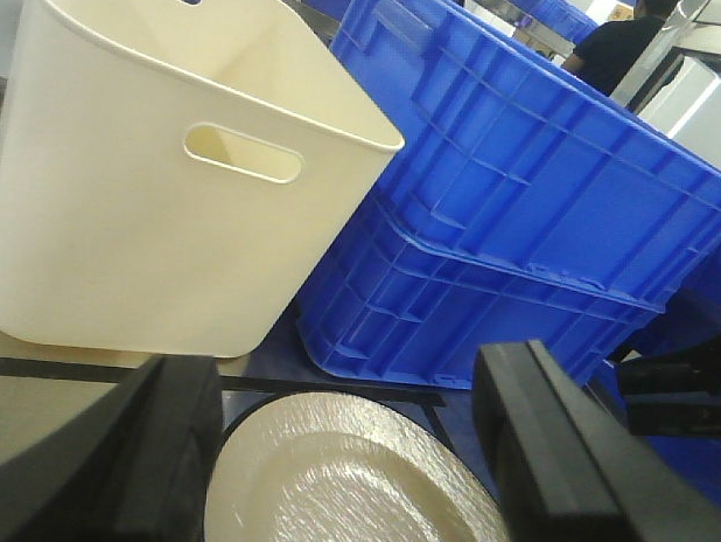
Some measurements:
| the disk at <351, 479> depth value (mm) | 411 |
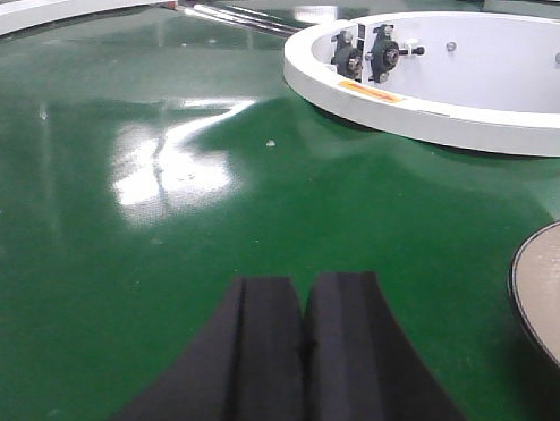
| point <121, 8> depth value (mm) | 1349 |
